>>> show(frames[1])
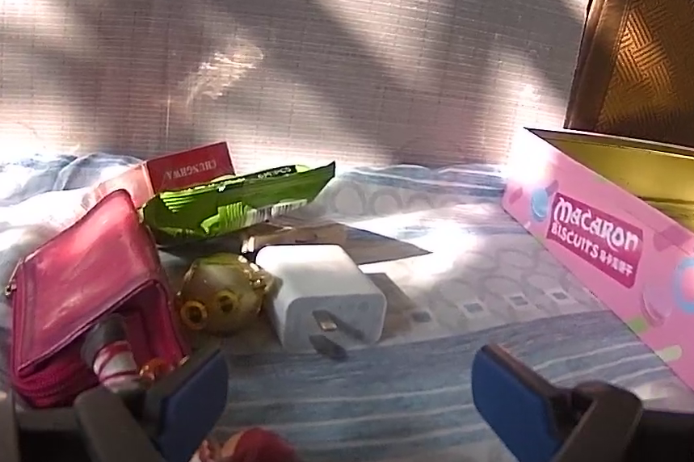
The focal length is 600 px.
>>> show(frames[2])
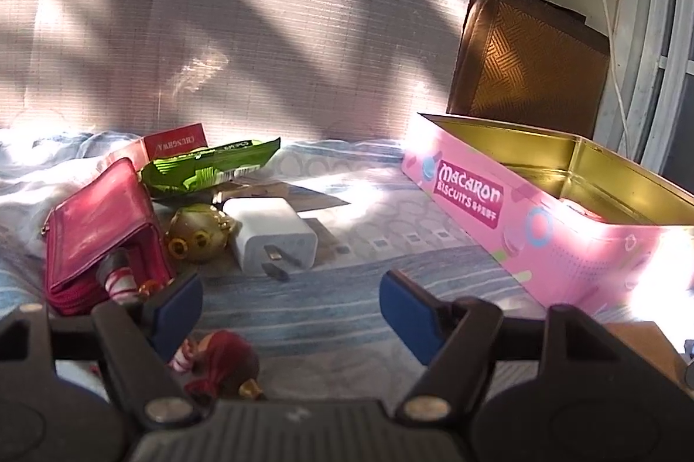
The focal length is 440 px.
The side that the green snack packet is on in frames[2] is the left.
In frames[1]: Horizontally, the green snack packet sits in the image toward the left.
